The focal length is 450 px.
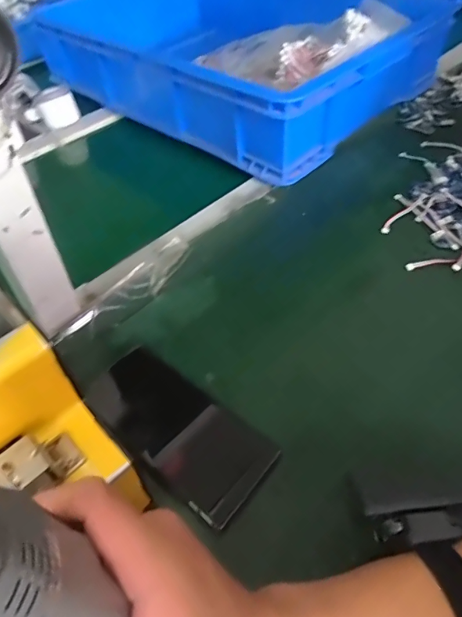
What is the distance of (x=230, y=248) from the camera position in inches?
19.45

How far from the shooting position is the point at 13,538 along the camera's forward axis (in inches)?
4.98

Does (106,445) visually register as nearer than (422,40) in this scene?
Yes

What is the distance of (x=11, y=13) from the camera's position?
1.12 metres

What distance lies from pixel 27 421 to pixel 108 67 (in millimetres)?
611

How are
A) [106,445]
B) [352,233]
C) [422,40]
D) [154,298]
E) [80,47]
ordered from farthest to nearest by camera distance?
[80,47] > [422,40] > [352,233] > [154,298] > [106,445]

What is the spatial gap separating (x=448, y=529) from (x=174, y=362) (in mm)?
238

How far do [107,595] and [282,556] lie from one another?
0.16m

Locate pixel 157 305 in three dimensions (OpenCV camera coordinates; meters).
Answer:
(-0.075, -0.003, 0.460)

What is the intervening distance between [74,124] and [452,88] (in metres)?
0.63

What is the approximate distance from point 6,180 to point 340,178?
0.41m

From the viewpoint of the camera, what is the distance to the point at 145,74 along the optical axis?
0.63 metres

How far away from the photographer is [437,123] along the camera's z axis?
0.67 metres

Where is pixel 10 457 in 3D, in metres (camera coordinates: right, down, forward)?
(-0.122, 0.082, 0.251)

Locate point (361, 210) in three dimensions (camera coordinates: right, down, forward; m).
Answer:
(0.161, -0.122, 0.553)

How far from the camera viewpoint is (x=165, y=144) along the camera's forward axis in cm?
75.6

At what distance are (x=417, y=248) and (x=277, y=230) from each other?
155 mm

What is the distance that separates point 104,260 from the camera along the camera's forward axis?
0.81m

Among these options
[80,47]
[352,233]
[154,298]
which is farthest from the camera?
[80,47]

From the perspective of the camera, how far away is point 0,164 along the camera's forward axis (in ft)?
1.01

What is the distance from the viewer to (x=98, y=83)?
73.7 centimetres

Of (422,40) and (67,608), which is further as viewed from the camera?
(422,40)

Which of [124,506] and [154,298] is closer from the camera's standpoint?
[124,506]
